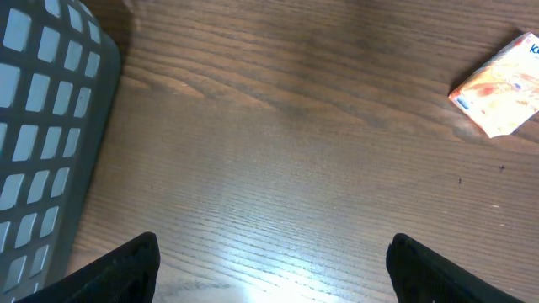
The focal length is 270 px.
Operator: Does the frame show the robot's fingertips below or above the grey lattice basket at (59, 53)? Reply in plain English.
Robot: The robot's fingertips appear below the grey lattice basket at (59, 53) in the frame.
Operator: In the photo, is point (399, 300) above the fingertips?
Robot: No.
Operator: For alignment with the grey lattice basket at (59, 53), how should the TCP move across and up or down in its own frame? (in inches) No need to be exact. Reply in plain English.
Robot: To center the grey lattice basket at (59, 53) on the tool axis, the gripper moves 6 in left and 2 in up.
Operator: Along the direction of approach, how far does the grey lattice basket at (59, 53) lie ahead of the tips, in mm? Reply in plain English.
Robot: The fingertips would draw even with the grey lattice basket at (59, 53) after a forward move of 139 mm.
